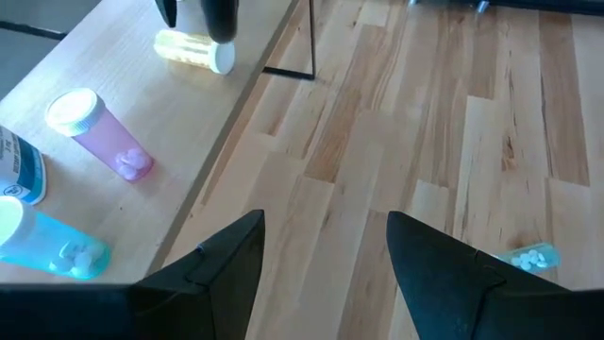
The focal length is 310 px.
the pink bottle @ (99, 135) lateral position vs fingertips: 121 millimeters left
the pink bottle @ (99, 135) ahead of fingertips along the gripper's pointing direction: 64 millimeters
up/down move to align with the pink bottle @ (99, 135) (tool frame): 18 millimeters up
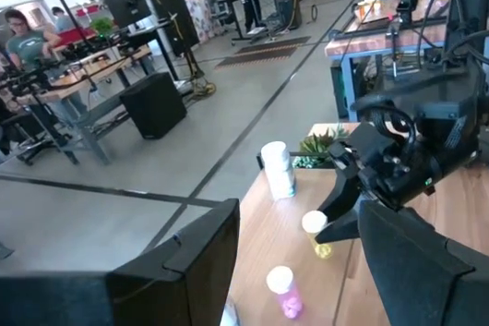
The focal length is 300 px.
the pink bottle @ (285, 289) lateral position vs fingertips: 3 millimeters left
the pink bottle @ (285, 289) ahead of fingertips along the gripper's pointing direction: 136 millimeters
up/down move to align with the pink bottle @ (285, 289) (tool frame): 162 millimeters down
